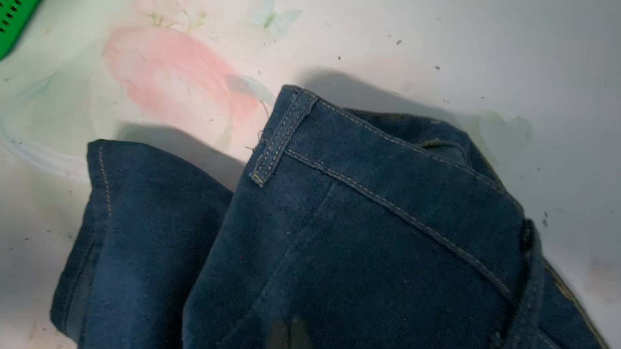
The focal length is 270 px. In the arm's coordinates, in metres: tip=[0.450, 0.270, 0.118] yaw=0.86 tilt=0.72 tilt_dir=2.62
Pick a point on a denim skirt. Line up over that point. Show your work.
Denim skirt: pixel (353, 256)
Going straight down, the gripper lands at: (306, 283)
Error right in the picture ≈ 0.028 m
Error up in the picture ≈ 0.021 m
Picture right, in the arm's axes = (cos(yaw), sin(yaw)) = (cos(0.86), sin(0.86)) = (0.652, 0.758)
Picture up, in the arm's axes = (-sin(yaw), cos(yaw)) = (-0.758, 0.652)
Move = error right × picture right + error up × picture up = 0.028 × (0.652, 0.758) + 0.021 × (-0.758, 0.652) = (0.002, 0.035) m
New position = tip + move = (0.450, 0.270) + (0.002, 0.035) = (0.452, 0.305) m
Distance to move = √(0.002² + 0.035²) = 0.035 m
Lined up already (within 0.02 m)? 0.035 ≥ 0.02, so no
